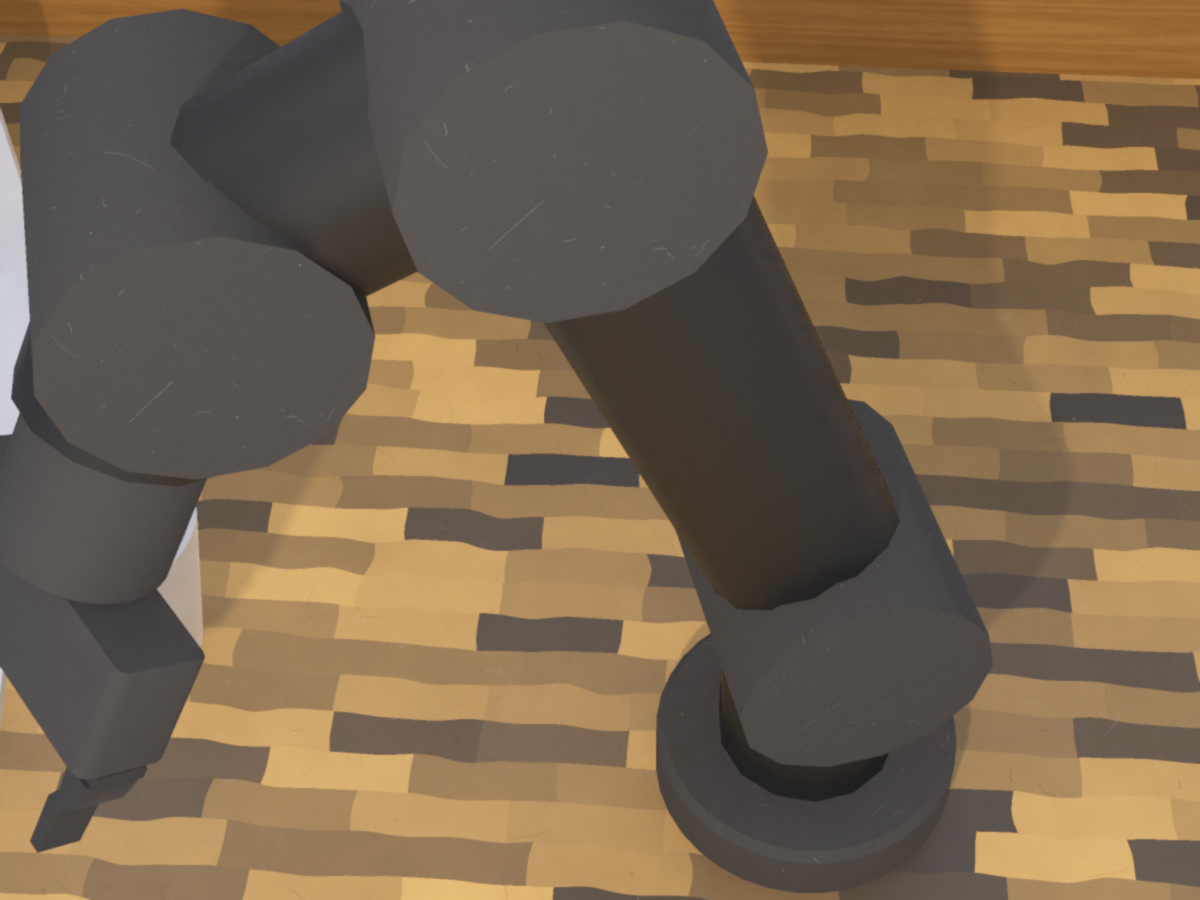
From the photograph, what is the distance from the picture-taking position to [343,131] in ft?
1.775

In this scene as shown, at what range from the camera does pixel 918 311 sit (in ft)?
3.575

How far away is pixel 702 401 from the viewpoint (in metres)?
0.621

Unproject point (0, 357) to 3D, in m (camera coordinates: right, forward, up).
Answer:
(-0.337, 1.068, 0.052)

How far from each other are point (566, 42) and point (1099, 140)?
30.71 inches

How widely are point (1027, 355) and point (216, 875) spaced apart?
1.716 ft

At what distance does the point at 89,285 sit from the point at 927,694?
1.243 ft

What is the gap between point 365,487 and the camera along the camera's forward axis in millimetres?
1010

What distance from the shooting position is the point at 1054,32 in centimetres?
120.6

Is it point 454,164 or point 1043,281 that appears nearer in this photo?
point 454,164

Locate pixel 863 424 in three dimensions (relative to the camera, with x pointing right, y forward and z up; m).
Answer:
(0.109, 0.783, 0.011)

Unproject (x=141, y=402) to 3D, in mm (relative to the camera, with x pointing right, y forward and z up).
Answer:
(-143, 591, 15)

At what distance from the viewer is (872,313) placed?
108.9 cm

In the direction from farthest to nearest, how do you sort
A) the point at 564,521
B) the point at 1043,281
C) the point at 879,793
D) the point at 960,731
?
the point at 1043,281 → the point at 564,521 → the point at 960,731 → the point at 879,793

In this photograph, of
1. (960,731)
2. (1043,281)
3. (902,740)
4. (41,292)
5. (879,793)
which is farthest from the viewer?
(1043,281)

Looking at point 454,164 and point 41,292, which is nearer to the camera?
point 454,164

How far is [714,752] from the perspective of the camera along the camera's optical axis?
0.858 m

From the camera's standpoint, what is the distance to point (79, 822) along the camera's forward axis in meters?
0.712

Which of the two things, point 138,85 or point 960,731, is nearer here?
point 138,85

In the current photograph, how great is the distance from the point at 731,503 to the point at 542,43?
0.768ft

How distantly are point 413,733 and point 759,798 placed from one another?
6.86 inches

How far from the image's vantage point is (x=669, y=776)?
33.63 inches

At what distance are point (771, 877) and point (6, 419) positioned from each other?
491 millimetres
